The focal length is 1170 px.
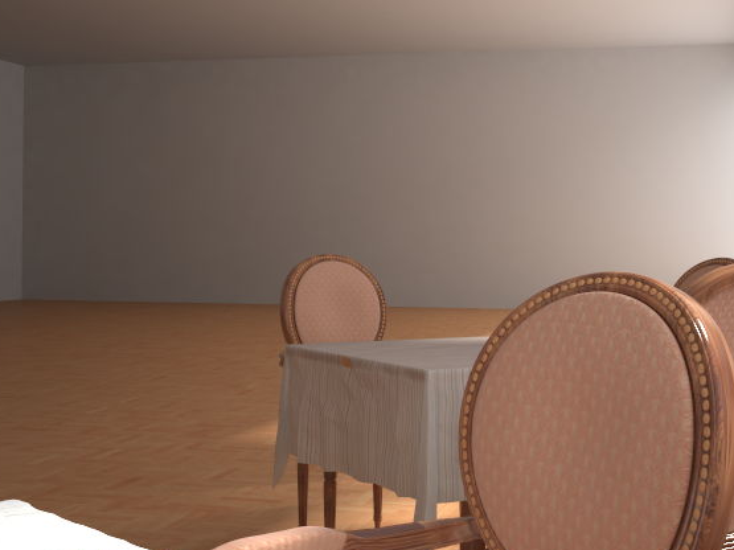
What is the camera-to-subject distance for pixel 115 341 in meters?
11.7

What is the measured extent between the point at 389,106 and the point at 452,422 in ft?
52.8

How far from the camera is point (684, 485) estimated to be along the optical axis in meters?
1.23

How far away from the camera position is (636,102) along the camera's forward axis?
17.4 meters

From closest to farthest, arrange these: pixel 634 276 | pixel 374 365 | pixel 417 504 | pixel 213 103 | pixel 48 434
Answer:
pixel 634 276 → pixel 417 504 → pixel 374 365 → pixel 48 434 → pixel 213 103

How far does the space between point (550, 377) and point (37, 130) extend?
19.9 metres

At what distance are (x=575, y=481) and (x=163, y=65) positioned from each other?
19.0m

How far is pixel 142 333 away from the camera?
12.7m

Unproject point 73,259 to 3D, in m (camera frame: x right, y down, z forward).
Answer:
(-4.96, -0.26, 20.13)

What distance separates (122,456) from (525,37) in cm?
1269

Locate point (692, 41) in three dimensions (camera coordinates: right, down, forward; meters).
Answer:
(4.79, -3.43, 16.94)

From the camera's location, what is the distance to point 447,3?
14.5 meters

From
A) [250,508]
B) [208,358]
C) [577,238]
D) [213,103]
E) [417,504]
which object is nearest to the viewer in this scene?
[417,504]

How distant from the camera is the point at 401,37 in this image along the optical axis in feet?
55.8

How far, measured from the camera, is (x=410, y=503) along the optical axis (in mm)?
4408

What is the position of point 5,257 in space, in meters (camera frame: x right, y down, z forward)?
(-6.03, -0.31, 19.95)

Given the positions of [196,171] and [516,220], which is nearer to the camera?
[516,220]

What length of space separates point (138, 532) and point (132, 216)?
16232 millimetres

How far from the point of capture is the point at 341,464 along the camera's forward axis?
3.05 metres

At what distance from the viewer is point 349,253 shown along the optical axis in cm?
1876

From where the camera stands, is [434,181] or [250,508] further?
[434,181]

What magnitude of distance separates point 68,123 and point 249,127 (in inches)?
129

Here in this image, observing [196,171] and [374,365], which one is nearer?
[374,365]
